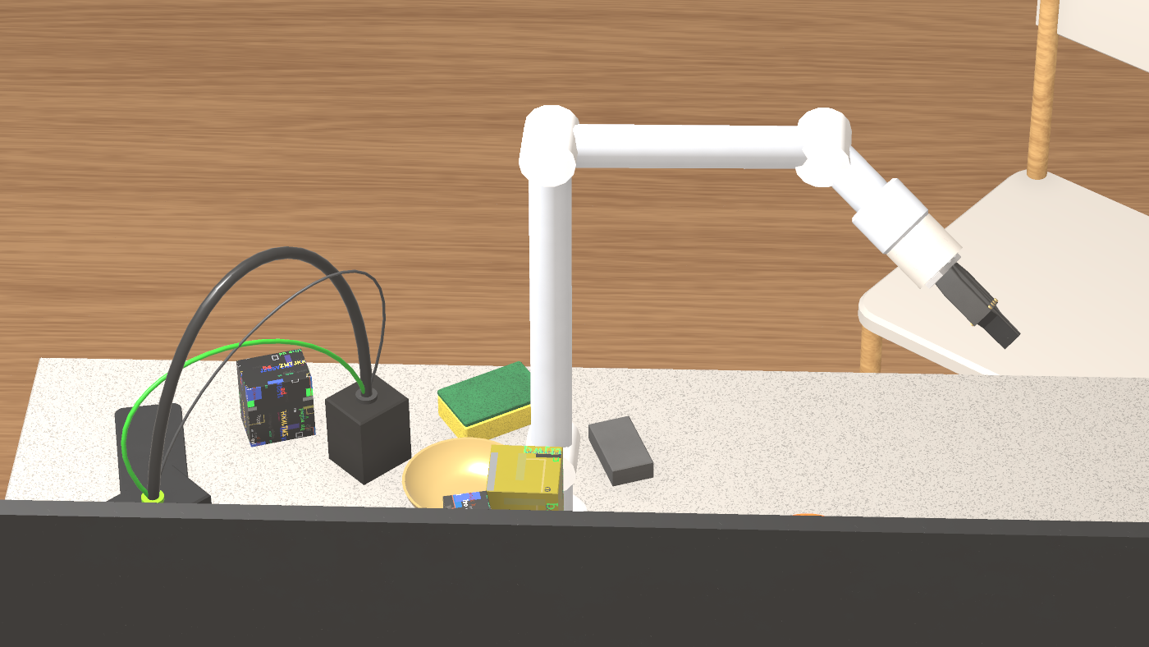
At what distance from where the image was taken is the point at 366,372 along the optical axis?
3.88m

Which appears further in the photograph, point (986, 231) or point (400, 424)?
point (986, 231)

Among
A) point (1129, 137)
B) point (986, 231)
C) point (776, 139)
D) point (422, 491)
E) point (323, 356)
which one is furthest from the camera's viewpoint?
point (1129, 137)

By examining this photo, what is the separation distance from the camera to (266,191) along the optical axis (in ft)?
19.22

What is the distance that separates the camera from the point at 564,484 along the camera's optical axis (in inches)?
148.80

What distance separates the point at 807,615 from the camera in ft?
10.76

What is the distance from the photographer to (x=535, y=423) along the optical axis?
3.75 metres

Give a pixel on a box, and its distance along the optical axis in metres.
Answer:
[276,397], 3.949 metres

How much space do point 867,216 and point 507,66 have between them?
2538 mm

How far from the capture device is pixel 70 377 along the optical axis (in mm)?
4079

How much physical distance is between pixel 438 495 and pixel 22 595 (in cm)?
70.2

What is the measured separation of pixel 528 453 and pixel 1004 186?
5.206 feet

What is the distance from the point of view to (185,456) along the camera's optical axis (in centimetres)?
395.9

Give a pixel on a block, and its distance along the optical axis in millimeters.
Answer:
[620, 451], 3934 millimeters

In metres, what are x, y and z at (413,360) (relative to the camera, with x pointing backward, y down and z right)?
(-5.521, 0.054, -0.240)

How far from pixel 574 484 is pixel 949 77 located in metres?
2.32

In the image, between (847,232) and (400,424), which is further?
(847,232)

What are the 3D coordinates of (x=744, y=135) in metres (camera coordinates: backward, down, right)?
(-3.617, -0.184, 0.166)

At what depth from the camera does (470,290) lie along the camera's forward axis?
18.547ft
